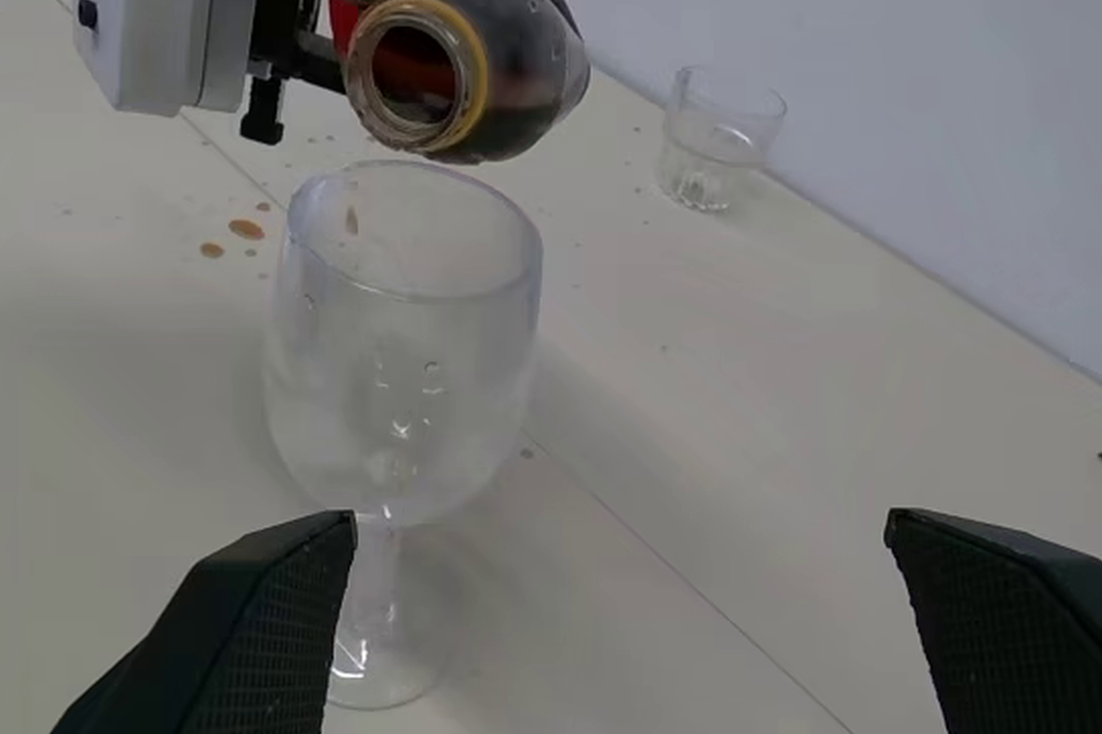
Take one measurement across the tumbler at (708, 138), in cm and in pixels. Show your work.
Actual span ≈ 7.6 cm
Edges: (665, 126), (764, 155)
Span in pixels = sqrt((764 - 665)^2 + (155 - 126)^2) = 103 px
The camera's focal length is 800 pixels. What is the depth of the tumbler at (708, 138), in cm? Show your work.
Depth = focal length * actual span / span in pixels = 800 * 7.6 / 103 = 59.0 cm
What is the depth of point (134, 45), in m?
0.166
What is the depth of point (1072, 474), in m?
0.477
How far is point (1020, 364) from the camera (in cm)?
54.9
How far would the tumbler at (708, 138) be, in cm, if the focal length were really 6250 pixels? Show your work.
Depth = focal length * actual span / span in pixels = 6250 * 7.6 / 103 = 461.2 cm
